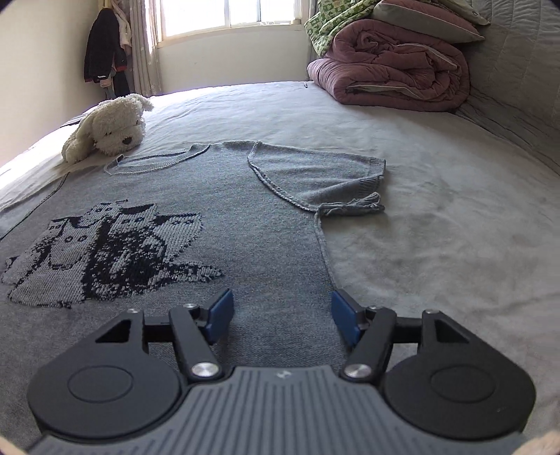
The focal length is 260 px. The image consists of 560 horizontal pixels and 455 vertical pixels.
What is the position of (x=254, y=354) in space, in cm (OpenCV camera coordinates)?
(-1.5, 6.6, 12.9)

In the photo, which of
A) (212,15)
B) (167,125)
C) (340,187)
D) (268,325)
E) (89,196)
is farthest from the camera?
(212,15)

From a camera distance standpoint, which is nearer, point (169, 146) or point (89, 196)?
point (89, 196)

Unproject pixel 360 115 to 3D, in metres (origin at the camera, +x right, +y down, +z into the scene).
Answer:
(0.190, -0.280, 0.562)

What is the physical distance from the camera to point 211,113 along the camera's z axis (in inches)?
25.15

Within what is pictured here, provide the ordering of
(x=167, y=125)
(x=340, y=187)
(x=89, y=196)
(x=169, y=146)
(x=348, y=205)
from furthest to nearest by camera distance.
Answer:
(x=167, y=125)
(x=169, y=146)
(x=89, y=196)
(x=340, y=187)
(x=348, y=205)

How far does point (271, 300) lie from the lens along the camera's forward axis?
159 mm

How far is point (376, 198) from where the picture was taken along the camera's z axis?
23.8cm

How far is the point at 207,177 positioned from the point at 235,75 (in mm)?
2211

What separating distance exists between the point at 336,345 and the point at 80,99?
8.800 feet

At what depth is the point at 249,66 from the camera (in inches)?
77.62

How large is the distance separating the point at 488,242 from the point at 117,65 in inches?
105.26

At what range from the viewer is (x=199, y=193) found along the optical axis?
272 mm

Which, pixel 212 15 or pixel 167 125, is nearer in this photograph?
pixel 167 125

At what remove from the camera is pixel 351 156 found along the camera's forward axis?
0.337 meters

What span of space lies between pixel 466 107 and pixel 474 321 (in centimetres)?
85.7

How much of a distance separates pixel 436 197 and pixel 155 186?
0.340 m

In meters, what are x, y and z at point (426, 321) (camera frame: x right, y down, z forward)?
(0.051, 0.031, 0.077)

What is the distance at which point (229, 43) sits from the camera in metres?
1.848

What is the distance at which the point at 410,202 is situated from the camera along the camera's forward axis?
0.823ft

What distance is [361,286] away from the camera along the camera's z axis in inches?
6.58

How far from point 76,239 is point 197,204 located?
0.470 ft

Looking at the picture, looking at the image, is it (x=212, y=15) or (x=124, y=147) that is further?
(x=212, y=15)
